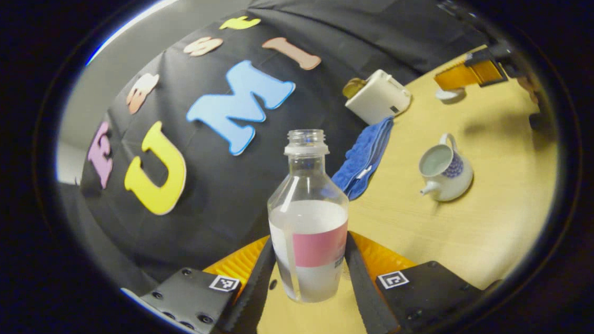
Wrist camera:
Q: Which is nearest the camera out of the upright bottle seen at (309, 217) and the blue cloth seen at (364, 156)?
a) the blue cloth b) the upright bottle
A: b)
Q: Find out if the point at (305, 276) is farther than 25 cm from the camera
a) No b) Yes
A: a)
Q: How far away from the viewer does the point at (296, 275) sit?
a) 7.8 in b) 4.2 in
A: b)
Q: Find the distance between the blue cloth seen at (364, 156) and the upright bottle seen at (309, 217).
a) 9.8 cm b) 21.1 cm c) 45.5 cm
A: c)
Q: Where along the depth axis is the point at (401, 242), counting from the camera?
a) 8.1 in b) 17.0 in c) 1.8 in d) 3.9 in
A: a)
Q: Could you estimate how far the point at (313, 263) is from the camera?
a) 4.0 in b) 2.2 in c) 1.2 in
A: a)
